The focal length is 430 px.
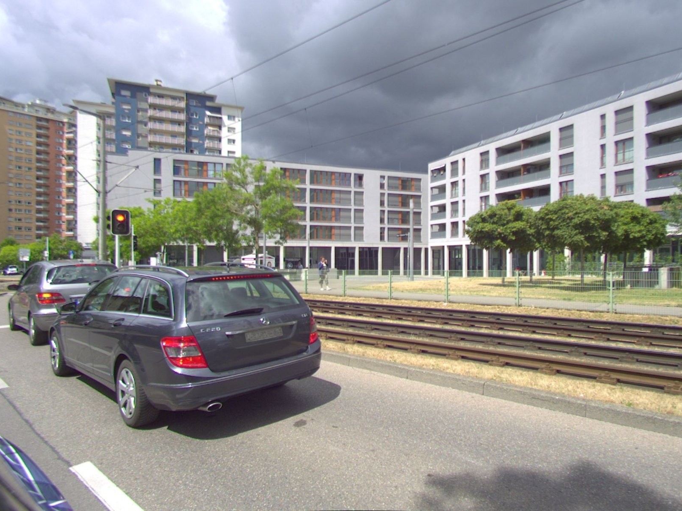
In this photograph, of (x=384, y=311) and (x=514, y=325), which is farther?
(x=384, y=311)

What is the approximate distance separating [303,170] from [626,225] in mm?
51318

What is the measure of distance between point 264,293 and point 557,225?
16480 mm

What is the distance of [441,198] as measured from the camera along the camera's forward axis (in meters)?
61.9

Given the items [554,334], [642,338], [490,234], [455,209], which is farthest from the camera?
[455,209]

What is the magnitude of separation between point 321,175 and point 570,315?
190 feet

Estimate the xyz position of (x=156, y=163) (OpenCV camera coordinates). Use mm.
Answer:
(-25097, -12296, 59361)

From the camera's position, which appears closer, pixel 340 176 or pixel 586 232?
pixel 586 232

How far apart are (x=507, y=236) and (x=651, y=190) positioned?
24.8m

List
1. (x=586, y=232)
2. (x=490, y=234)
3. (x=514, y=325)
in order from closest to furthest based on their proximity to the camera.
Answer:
(x=514, y=325) < (x=586, y=232) < (x=490, y=234)

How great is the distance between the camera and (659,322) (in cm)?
962

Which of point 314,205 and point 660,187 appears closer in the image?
point 660,187

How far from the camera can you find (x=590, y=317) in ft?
35.1

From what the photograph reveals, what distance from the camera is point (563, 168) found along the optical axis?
43312 millimetres

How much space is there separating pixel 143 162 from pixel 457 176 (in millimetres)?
42726

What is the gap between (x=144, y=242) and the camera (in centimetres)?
4056

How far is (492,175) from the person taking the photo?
5236 centimetres

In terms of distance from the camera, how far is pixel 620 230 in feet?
57.7

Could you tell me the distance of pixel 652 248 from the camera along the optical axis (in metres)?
19.7

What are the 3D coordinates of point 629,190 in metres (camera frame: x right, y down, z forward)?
(26.30, -5.72, 37.48)

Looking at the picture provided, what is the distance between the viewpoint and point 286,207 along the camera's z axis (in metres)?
29.5

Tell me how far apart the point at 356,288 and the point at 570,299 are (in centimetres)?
1029

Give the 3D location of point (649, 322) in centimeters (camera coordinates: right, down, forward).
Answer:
(725, 154, 966)
